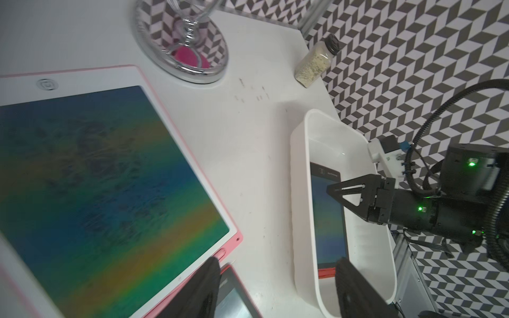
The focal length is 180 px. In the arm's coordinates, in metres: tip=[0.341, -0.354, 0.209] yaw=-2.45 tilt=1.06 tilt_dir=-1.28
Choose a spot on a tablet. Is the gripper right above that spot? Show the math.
Tablet: at (115, 219)
Going straight down, the gripper lands at: (187, 265)
Offset right in the image: about -0.086 m
Offset up in the image: about 0.044 m
Image right, in the arm's axes = (cos(yaw), sin(yaw)) = (cos(-2.45), sin(-2.45)) = (-0.770, -0.638)
Image up, in the arm's axes = (-sin(yaw), cos(yaw)) = (0.638, -0.770)
Move = offset right * image right + offset up * image up = -0.086 * (-0.770, -0.638) + 0.044 * (0.638, -0.770) = (0.094, 0.021) m
Goal = tip + move = (0.341, -0.354) + (0.094, 0.021) = (0.435, -0.333) m
Length of the move = sqrt(0.094^2 + 0.021^2) = 0.096 m
Lined up (within 0.02 m)? 0.096 >= 0.02, so no
